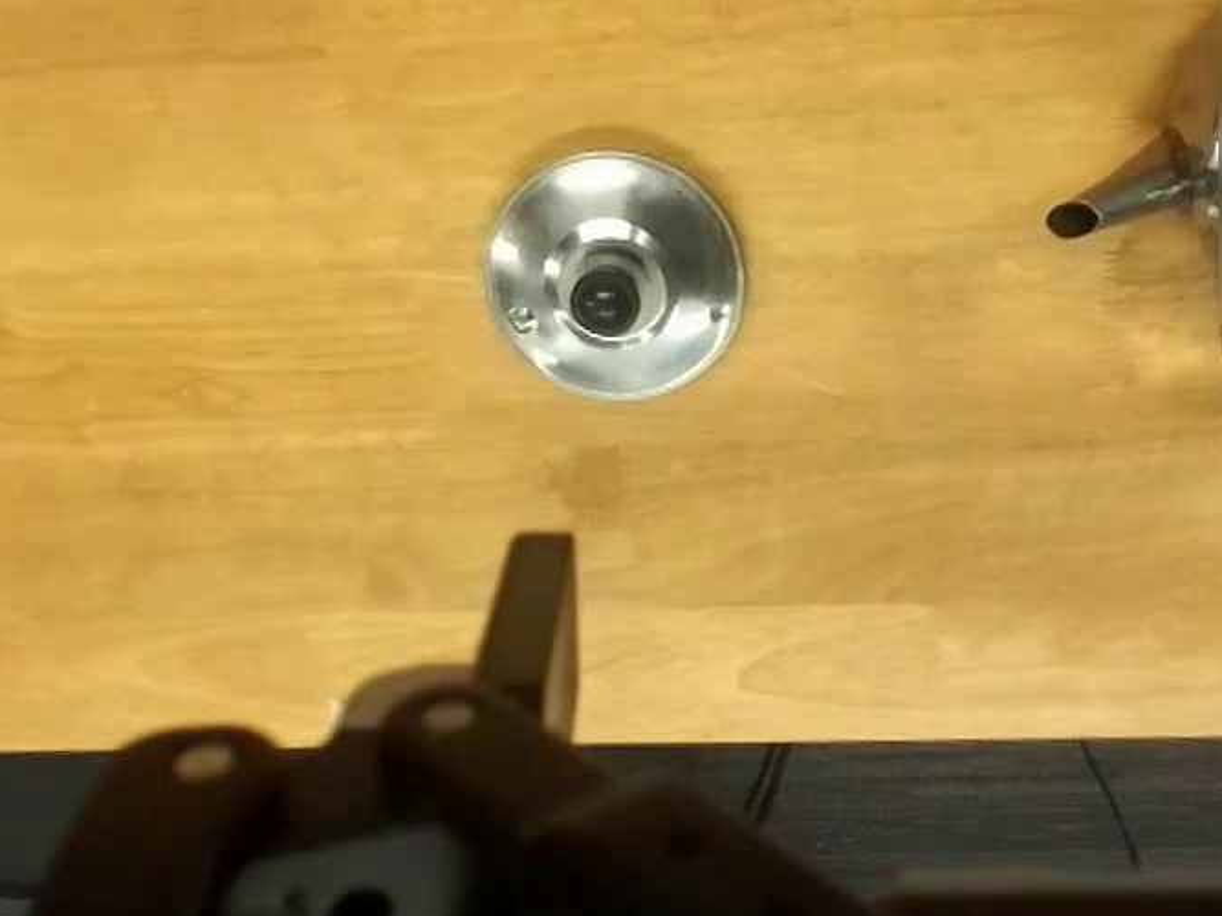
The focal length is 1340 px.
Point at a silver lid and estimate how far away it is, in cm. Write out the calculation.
Position in the image: (664, 248)
Edges: (486, 276), (744, 276)
Size in pixels = 744 - 486 = 258 px
True size ~ 9.5 cm
Distance = focal length * true size / size in pixels = 1340 * 9.5 / 258 = 49.3 cm
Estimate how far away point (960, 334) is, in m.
0.504
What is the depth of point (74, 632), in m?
0.594
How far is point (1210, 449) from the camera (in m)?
0.519
